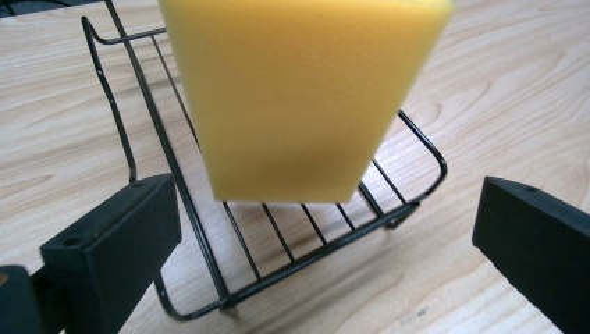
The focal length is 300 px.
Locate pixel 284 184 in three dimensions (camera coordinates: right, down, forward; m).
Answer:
(-0.005, 0.008, 0.136)

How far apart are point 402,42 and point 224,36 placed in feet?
0.147

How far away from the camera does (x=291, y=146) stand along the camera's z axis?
0.113 metres

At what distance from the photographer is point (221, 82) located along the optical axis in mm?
87

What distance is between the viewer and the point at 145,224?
73 millimetres

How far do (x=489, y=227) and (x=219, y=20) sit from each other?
0.090 meters

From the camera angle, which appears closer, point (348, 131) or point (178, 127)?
point (348, 131)

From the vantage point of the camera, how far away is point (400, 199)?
0.200 meters

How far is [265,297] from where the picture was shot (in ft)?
0.544

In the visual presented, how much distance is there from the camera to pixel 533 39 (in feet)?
1.043

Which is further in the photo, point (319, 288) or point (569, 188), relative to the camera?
point (569, 188)

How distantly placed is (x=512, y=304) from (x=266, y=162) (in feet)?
0.562

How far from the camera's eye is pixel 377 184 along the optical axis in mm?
208

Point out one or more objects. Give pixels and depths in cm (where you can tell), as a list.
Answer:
- yellow sponge (299, 98): 9.2 cm
- small black wire basket (281, 238)

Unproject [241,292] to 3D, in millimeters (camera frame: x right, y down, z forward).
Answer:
(-22, 52, 124)

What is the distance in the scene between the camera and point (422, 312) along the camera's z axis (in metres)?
0.169

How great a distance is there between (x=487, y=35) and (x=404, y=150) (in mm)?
195

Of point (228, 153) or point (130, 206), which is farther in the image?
point (228, 153)
